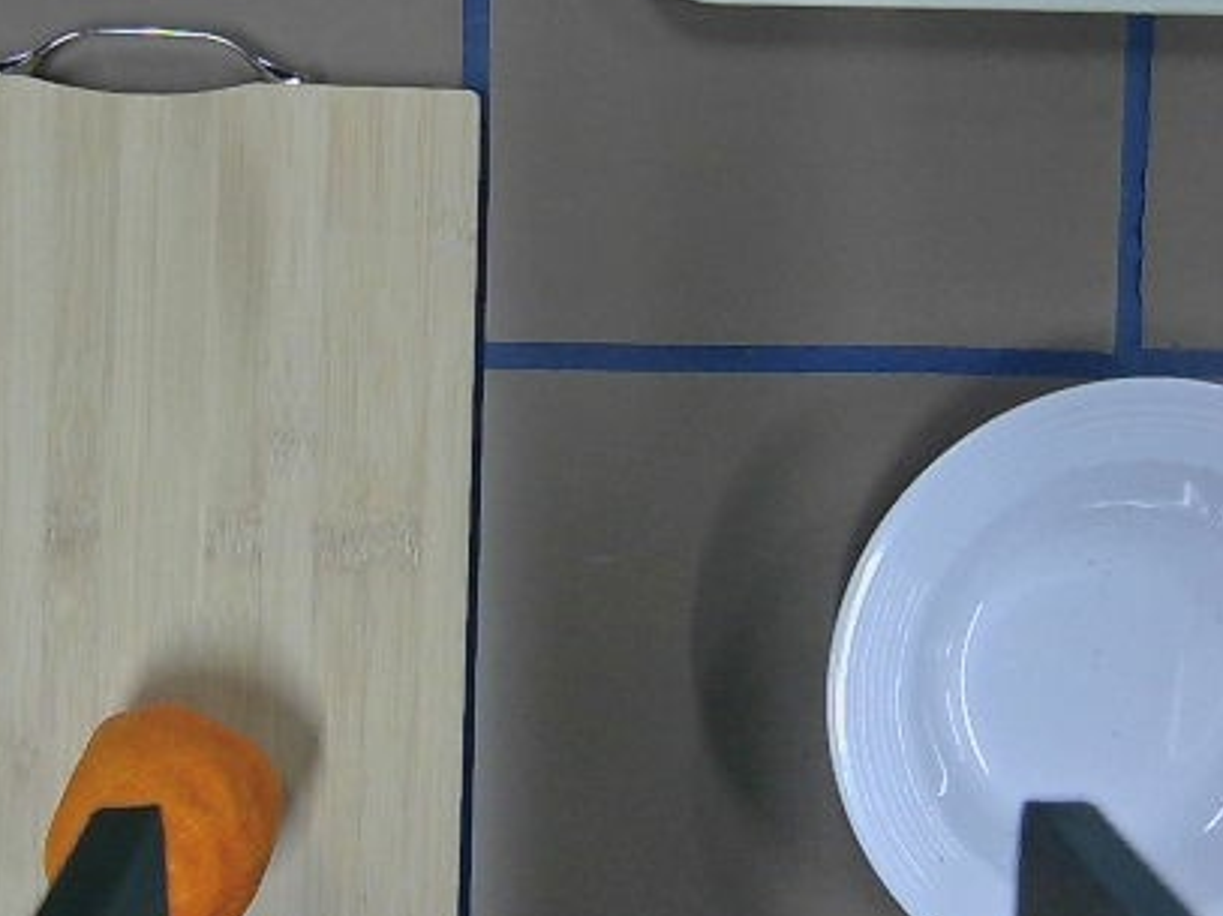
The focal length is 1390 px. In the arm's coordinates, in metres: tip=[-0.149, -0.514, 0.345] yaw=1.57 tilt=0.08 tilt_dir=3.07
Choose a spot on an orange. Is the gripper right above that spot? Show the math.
Orange: at (172, 758)
Spot straight below the gripper: (501, 470)
Gap right in the image: about -0.110 m
Gap up in the image: about -0.087 m
Image right, in the arm's axes = (cos(yaw), sin(yaw)) = (cos(1.57), sin(1.57)) = (0.001, 1.000)
Image up, in the arm's axes = (-sin(yaw), cos(yaw)) = (-1.000, 0.001)
Move = gap right * image right + gap up * image up = -0.110 * (0.001, 1.000) + (-0.087) * (-1.000, 0.001) = (0.087, -0.110) m
Target = tip + move = (-0.149, -0.514) + (0.087, -0.110) = (-0.062, -0.624) m
Length of the move = sqrt(0.087^2 + (-0.110)^2) = 0.140 m
Lined up (within 0.02 m)? 0.140 >= 0.02, so no
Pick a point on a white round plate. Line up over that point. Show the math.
White round plate: at (1140, 605)
Spot straight below the gripper: (501, 470)
Gap right in the image: about 0.234 m
Gap up in the image: about -0.052 m
Image right, in the arm's axes = (cos(yaw), sin(yaw)) = (cos(1.57), sin(1.57)) = (0.001, 1.000)
Image up, in the arm's axes = (-sin(yaw), cos(yaw)) = (-1.000, 0.001)
Move = gap right * image right + gap up * image up = 0.234 * (0.001, 1.000) + (-0.052) * (-1.000, 0.001) = (0.052, 0.234) m
Target = tip + move = (-0.149, -0.514) + (0.052, 0.234) = (-0.097, -0.280) m
Length of the move = sqrt(0.052^2 + 0.234^2) = 0.240 m
Lined up already (within 0.02 m)? 0.240 >= 0.02, so no
